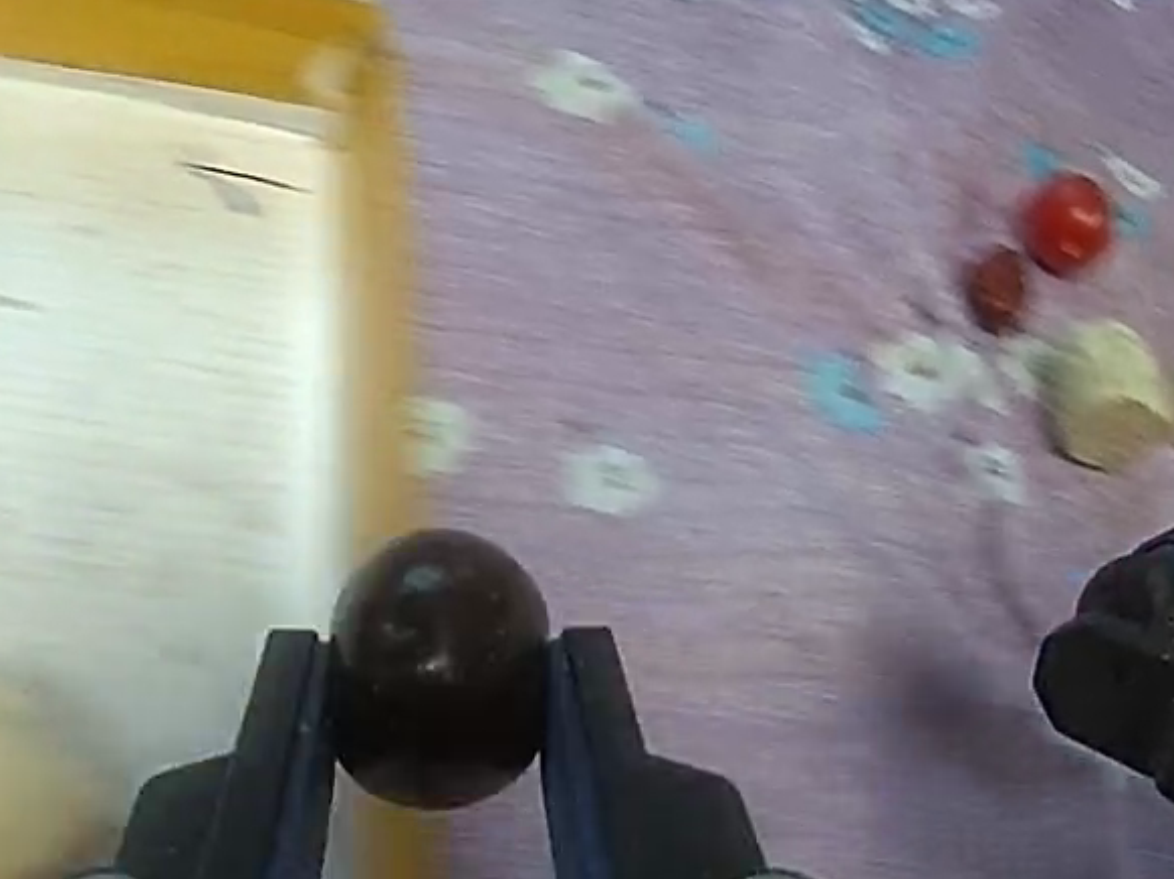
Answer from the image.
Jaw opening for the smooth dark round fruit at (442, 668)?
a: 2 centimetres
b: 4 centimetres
a
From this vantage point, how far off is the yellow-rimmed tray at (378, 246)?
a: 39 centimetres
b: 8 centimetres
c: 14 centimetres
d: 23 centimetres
d
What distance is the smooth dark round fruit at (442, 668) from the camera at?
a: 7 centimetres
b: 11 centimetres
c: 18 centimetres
b
